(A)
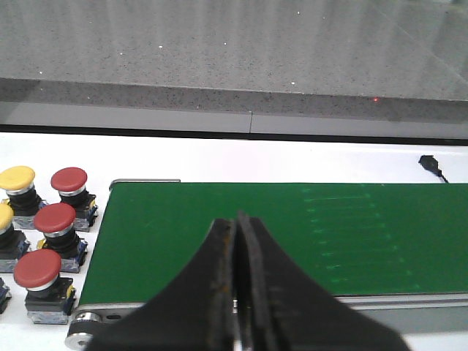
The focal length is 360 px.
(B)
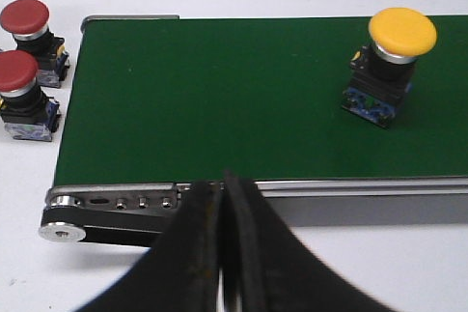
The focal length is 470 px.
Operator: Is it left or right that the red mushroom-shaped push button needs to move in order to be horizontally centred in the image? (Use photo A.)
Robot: right
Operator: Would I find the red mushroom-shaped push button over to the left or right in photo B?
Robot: left
